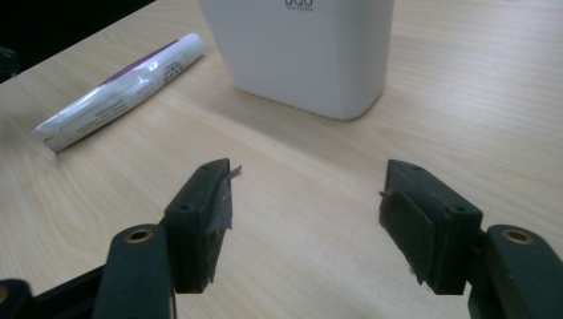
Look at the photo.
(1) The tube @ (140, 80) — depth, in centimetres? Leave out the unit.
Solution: 30.3
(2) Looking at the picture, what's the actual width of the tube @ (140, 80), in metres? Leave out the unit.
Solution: 0.036
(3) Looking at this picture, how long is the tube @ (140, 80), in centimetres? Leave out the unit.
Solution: 19.3
